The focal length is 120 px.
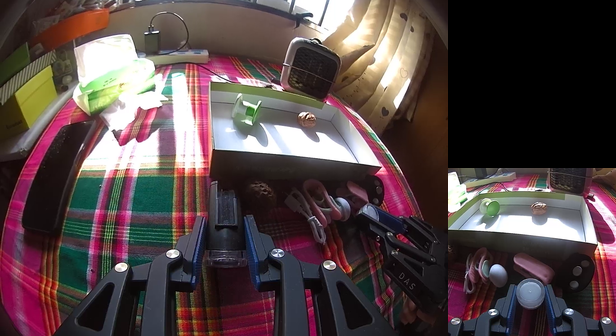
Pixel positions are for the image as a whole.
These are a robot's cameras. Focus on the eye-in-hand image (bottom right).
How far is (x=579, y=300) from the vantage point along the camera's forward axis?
12.3 centimetres

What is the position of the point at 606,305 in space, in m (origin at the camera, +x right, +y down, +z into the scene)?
(0.086, 0.060, 0.114)

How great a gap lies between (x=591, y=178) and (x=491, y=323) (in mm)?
332

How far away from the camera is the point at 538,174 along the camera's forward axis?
511 mm

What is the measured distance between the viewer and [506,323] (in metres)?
0.07

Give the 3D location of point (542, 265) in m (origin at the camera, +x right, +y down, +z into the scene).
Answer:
(0.011, 0.015, 0.132)

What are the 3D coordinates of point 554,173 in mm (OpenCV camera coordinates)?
(58, -204, 271)

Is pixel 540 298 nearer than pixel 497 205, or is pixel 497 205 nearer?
pixel 540 298

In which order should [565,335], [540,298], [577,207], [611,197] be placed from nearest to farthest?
1. [565,335]
2. [540,298]
3. [577,207]
4. [611,197]

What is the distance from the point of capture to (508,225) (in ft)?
0.71

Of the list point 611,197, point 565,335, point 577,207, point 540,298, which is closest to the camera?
point 565,335

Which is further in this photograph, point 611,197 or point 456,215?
point 611,197

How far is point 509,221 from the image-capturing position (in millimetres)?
225

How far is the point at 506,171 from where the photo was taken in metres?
0.49

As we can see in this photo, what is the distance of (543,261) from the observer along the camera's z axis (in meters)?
0.16

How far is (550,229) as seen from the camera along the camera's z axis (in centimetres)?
20.3

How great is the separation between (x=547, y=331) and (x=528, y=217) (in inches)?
7.58

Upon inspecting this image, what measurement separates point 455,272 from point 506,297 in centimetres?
10.9

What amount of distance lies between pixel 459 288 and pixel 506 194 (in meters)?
0.21

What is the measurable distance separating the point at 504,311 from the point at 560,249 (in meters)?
0.10

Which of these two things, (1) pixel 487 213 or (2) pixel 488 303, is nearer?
(2) pixel 488 303

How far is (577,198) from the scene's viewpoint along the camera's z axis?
0.23 m

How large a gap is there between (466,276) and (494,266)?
0.04m
